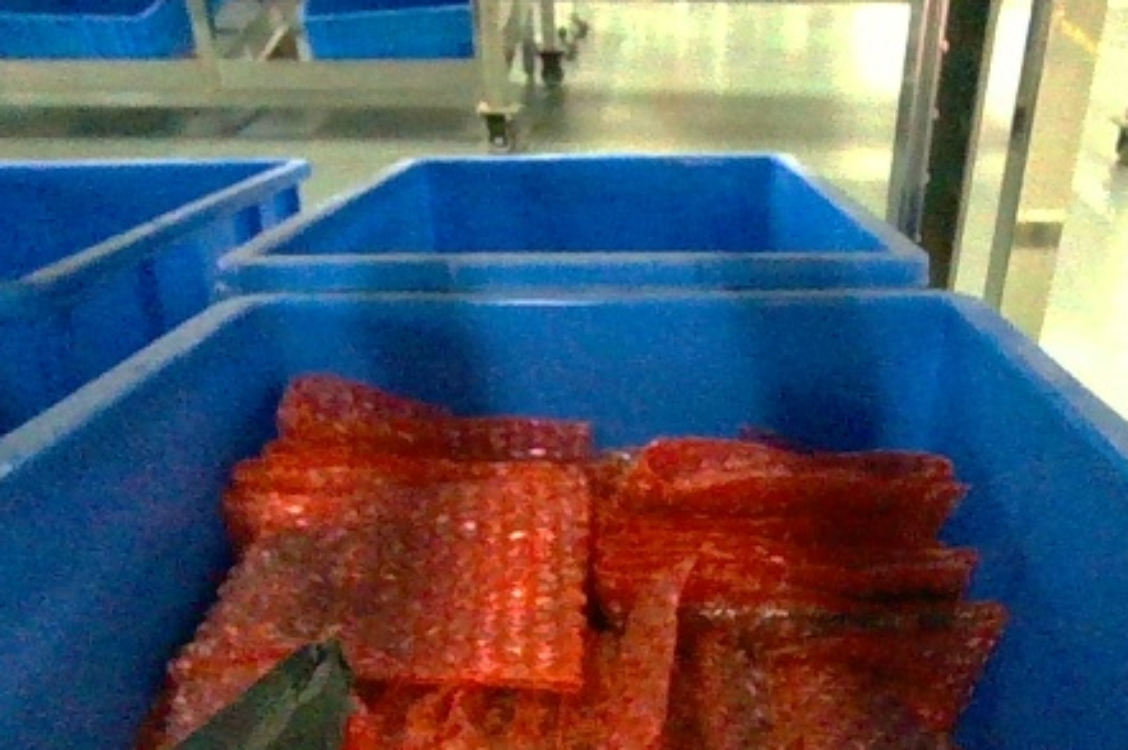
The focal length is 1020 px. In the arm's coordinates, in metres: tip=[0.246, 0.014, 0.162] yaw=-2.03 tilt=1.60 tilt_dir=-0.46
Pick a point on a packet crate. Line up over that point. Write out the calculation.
Packet crate: pixel (82, 496)
Spot straight below the gripper: below the picture
Gap right in the picture ≈ -0.195 m
Gap up in the picture ≈ 0.191 m
Picture right, in the arm's axes = (cos(yaw), sin(yaw)) = (cos(-2.03), sin(-2.03)) = (-0.443, -0.896)
Picture up, in the arm's axes = (-sin(yaw), cos(yaw)) = (0.896, -0.443)
Move = gap right × picture right + gap up × picture up = -0.195 × (-0.443, -0.896) + 0.191 × (0.896, -0.443) = (0.258, 0.090) m
New position = tip + move = (0.246, 0.014) + (0.258, 0.090) = (0.504, 0.104) m
Distance to move = √(0.258² + 0.090²) = 0.273 m
Already lined up (within 0.02 m)? 0.273 ≥ 0.02, so no
